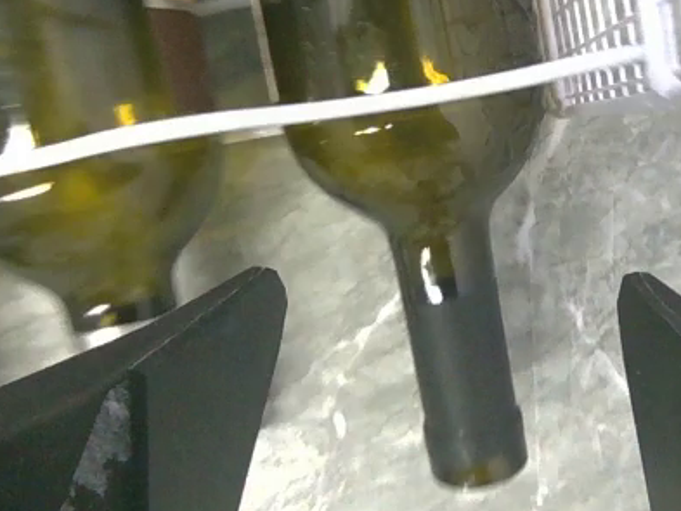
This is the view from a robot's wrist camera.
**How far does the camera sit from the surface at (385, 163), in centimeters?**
19.1 centimeters

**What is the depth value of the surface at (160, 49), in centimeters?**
19.8 centimeters

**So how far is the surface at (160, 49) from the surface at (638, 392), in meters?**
0.143 meters

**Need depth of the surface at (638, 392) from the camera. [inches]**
5.0 inches

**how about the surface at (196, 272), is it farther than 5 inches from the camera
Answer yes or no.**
yes

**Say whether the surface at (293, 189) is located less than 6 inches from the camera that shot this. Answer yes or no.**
no

